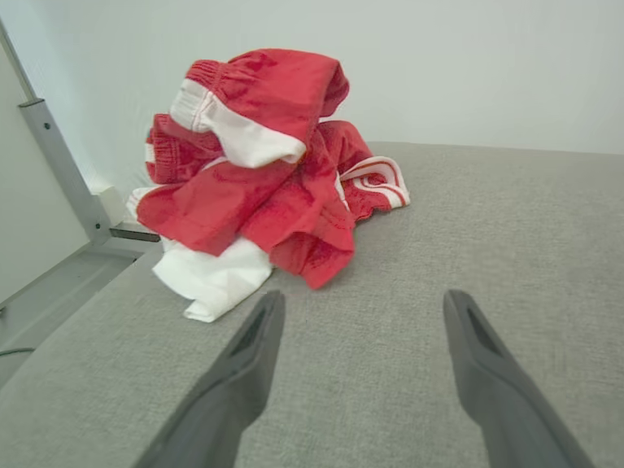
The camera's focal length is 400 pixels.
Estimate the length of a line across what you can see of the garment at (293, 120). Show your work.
True size ≈ 14.3 cm
Opposite edges: (255, 244), (314, 53)
Apparent size = √((314 − 255)² + (244 − 53)²) = 200 px
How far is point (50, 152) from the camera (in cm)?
73.2
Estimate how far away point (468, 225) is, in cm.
30.3
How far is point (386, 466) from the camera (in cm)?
18.1
